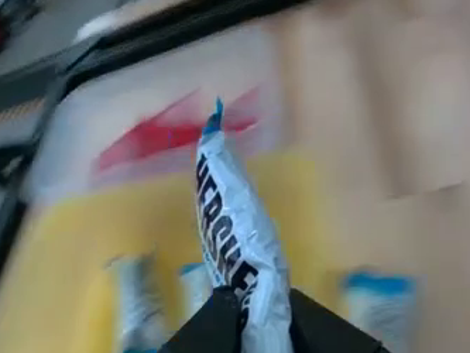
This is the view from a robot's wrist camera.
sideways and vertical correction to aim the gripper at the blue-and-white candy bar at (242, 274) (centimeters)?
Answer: 0.5 to the left, 1.1 up
